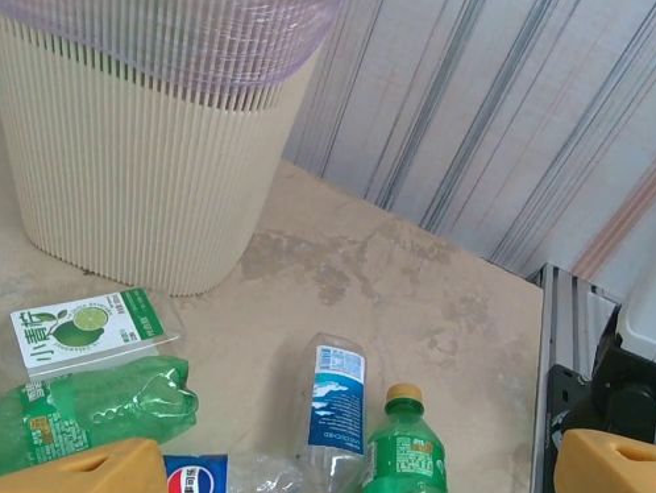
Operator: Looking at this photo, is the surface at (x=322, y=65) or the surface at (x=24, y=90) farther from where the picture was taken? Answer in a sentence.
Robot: Seen from the camera, of the surface at (x=322, y=65) and the surface at (x=24, y=90) the further one is the surface at (x=322, y=65).
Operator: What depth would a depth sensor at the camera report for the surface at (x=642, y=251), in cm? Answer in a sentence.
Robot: Relative to the camera, the surface at (x=642, y=251) sits at a depth of 67.2 centimeters.
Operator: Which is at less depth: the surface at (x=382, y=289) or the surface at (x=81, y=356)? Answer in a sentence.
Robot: Between the surface at (x=382, y=289) and the surface at (x=81, y=356), the one that comes first in depth is the surface at (x=81, y=356).
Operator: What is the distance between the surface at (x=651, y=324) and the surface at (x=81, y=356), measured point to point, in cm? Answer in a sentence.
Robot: In the real scene, the surface at (x=651, y=324) and the surface at (x=81, y=356) are separated by 41.4 centimeters, point to point.
